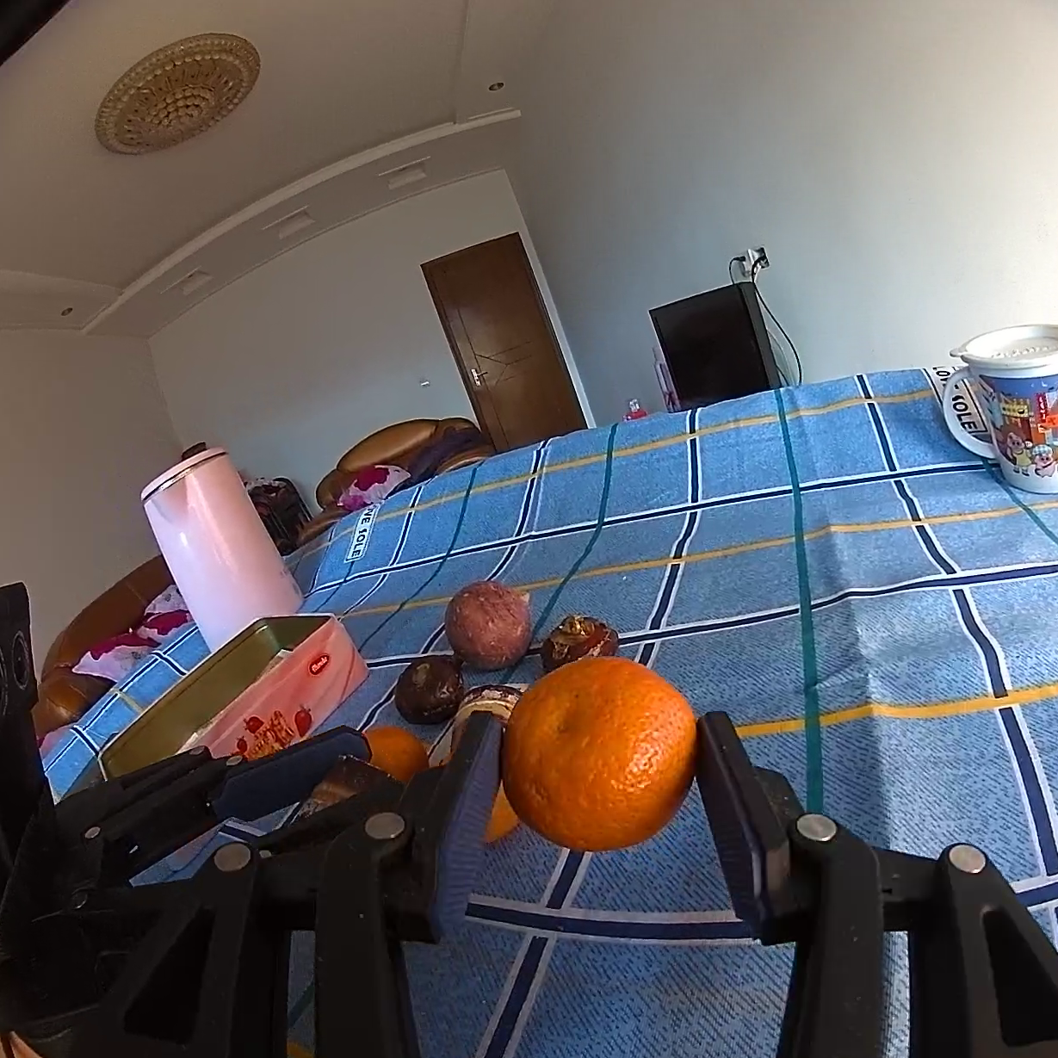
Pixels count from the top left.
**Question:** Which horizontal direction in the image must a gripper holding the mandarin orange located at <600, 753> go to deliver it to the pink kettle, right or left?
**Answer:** Left

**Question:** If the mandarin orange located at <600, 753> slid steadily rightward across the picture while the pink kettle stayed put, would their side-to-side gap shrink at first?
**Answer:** No

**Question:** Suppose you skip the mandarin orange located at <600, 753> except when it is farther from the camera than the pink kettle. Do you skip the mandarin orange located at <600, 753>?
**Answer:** Yes

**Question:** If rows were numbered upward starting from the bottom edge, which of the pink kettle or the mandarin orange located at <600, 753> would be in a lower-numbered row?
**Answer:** The mandarin orange

